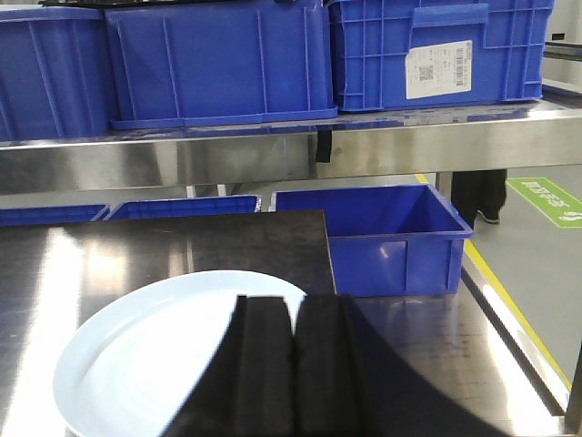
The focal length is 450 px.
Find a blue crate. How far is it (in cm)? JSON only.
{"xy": [396, 237], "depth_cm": 106.7}
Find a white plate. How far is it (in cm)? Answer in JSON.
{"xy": [130, 366], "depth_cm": 32.3}
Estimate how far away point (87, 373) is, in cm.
30.5
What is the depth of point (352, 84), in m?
0.673
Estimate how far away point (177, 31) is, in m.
0.661
